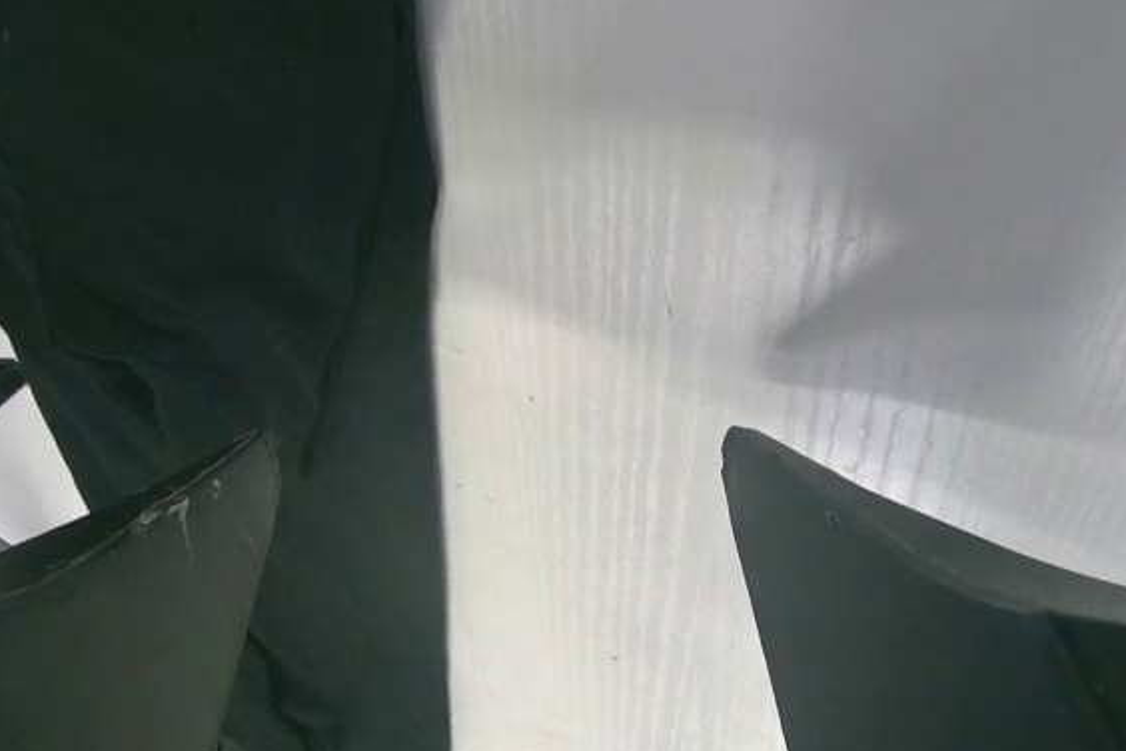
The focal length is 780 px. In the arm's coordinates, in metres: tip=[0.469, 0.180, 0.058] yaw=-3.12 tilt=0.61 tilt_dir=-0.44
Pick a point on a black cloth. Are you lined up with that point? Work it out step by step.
Black cloth: pixel (142, 76)
Going straight down, the gripper lands at: (608, 320)
Offset right in the image ≈ -0.145 m
Offset up in the image ≈ 0.038 m
Image right, in the arm's axes = (cos(yaw), sin(yaw)) = (cos(-3.12), sin(-3.12)) = (-1.000, -0.022)
Image up, in the arm's axes = (-sin(yaw), cos(yaw)) = (0.022, -1.000)
Move = offset right × image right + offset up × image up = -0.145 × (-1.000, -0.022) + 0.038 × (0.022, -1.000) = (0.146, -0.035) m
Target = tip + move = (0.469, 0.180) + (0.146, -0.035) = (0.615, 0.145) m
Length of the move = √(0.146² + (-0.035)²) = 0.150 m
Lined up (within 0.02 m)? 0.150 ≥ 0.02, so no
